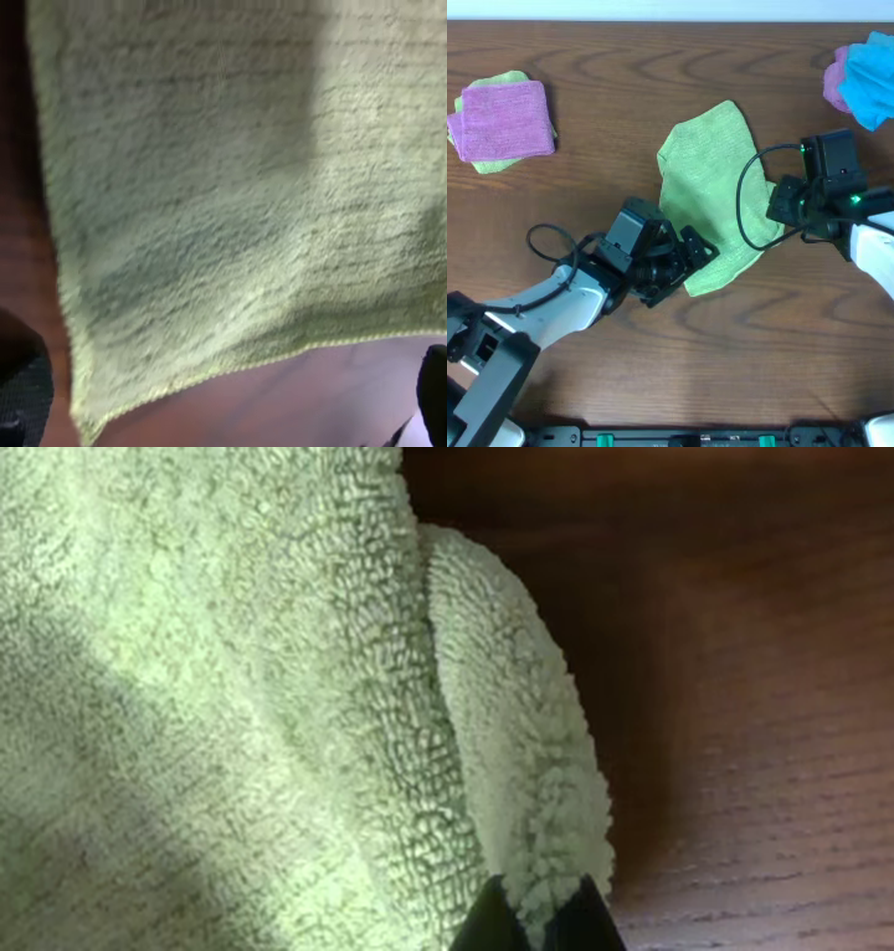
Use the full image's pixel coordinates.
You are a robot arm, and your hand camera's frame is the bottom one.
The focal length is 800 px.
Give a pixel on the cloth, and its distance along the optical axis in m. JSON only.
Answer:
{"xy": [124, 625], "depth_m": 0.191}

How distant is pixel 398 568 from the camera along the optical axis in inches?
5.79

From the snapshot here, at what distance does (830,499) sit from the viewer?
0.144 meters

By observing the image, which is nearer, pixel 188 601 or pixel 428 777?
pixel 428 777

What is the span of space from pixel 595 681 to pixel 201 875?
4.01 inches

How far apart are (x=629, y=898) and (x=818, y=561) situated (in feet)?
0.259

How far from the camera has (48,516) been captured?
197 mm

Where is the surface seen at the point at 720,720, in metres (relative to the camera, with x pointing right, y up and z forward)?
(0.056, -0.004, 0.157)

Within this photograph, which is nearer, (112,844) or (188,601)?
(188,601)

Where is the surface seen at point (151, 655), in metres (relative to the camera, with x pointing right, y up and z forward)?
(-0.067, 0.010, 0.189)

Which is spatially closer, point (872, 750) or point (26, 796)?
point (872, 750)

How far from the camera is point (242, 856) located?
18.8 cm

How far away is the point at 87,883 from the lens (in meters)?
0.208

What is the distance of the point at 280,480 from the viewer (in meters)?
0.159

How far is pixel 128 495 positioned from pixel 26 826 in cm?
8.9

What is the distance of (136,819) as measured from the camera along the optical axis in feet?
0.657

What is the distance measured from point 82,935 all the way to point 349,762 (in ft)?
0.335

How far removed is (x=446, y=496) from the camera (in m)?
0.173
